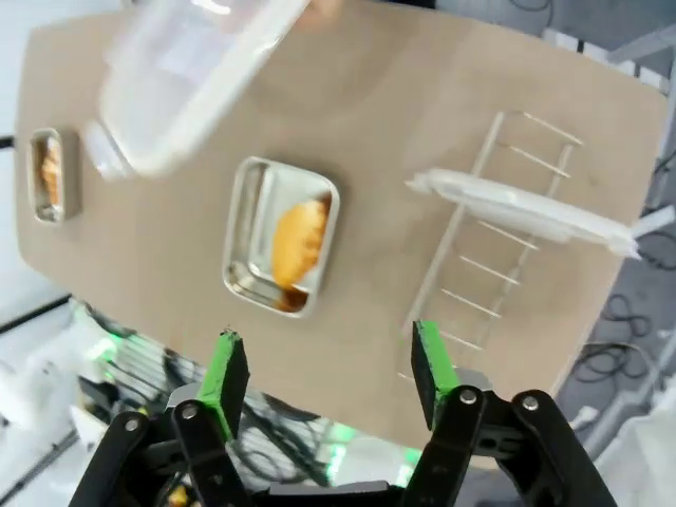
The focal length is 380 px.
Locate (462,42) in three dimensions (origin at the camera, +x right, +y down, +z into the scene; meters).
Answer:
(0.136, -0.246, 0.375)

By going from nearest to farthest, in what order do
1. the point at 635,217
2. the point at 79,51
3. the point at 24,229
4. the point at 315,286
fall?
1. the point at 635,217
2. the point at 315,286
3. the point at 79,51
4. the point at 24,229

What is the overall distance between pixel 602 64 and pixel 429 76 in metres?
0.21

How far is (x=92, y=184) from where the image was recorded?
0.65m

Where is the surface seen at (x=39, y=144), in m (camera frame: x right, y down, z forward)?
(-0.623, -0.236, 0.588)

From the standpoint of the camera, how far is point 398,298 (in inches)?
18.64

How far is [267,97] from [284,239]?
196 mm

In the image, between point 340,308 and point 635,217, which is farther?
point 340,308

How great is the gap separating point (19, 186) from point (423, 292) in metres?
1.01

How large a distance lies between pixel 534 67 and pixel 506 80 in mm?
39

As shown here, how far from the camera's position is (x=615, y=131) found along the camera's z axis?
33.4 cm

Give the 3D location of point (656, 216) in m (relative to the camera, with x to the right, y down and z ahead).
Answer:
(1.004, -0.137, 0.930)

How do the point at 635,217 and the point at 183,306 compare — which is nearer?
the point at 635,217

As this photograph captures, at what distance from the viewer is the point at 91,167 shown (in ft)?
2.11

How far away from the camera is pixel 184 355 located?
2.105ft

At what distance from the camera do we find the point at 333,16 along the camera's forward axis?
421 millimetres

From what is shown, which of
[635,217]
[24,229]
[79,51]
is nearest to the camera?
[635,217]

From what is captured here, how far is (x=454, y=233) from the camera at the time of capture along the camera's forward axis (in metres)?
0.43

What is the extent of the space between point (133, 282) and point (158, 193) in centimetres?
19.2

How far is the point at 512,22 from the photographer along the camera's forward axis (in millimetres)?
973

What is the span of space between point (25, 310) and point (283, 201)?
1406 millimetres

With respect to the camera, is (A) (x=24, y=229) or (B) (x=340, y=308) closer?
(B) (x=340, y=308)

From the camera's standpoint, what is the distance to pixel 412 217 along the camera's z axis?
445 mm
